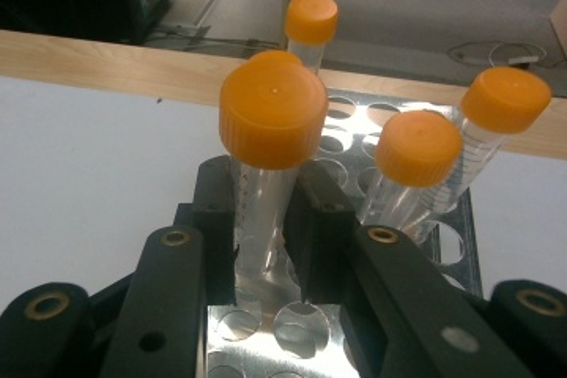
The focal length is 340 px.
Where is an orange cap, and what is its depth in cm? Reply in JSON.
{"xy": [506, 98], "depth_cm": 10.2}
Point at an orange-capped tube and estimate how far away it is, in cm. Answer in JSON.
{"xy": [419, 147], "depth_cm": 9.2}
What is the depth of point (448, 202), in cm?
14.2
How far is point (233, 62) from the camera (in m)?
0.366
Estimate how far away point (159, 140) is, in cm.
27.4
